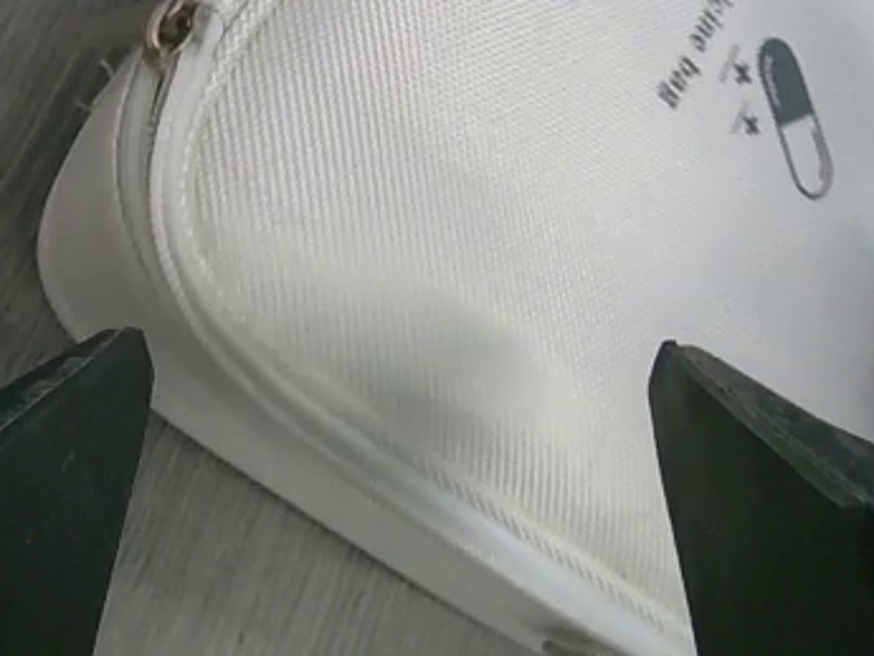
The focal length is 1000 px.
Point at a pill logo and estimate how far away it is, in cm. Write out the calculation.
Pixel: (806, 153)
Opposite edges: (769, 39), (821, 195)
Apparent span = √((821 - 769)² + (195 - 39)²) = 164 px
Actual span ≈ 4.0 cm
Distance = focal length × actual span / apparent span = 1000 × 4.0 / 164 = 24.4 cm
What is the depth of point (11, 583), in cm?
9.8
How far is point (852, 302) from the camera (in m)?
0.24
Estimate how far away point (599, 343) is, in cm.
19.5
